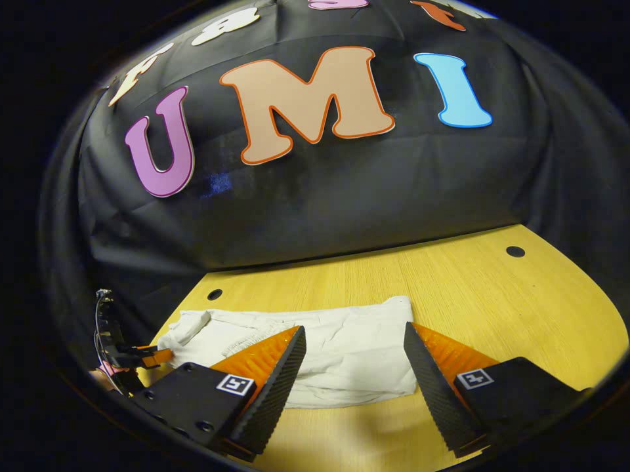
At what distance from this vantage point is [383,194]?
0.419 m

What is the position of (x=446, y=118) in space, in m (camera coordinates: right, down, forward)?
(0.270, -0.299, 0.323)

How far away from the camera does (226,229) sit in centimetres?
49.7

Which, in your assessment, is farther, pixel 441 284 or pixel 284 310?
pixel 284 310

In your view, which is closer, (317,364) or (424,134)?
(317,364)

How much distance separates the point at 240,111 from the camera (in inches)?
13.45

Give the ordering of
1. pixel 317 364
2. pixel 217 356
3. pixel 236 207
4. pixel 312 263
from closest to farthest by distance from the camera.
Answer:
1. pixel 317 364
2. pixel 217 356
3. pixel 236 207
4. pixel 312 263

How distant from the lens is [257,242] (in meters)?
0.514

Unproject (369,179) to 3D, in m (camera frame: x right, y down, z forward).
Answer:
(0.108, -0.133, 0.409)

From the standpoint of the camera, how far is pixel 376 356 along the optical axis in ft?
0.791

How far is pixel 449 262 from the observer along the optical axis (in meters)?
0.384

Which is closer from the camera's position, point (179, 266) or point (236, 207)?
point (236, 207)

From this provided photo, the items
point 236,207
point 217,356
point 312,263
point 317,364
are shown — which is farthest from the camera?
point 312,263

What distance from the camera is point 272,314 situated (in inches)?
15.67

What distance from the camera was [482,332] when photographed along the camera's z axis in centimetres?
20.9

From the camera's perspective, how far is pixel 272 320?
1.247ft

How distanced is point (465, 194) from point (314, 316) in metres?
0.451

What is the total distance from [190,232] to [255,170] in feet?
0.892

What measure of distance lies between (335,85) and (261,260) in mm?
509

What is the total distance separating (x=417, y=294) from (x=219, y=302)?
48.1cm

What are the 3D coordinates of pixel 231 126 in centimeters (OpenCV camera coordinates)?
(-18.3, -25.4, 35.8)

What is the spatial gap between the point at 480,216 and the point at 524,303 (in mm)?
285

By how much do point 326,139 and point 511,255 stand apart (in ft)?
1.644
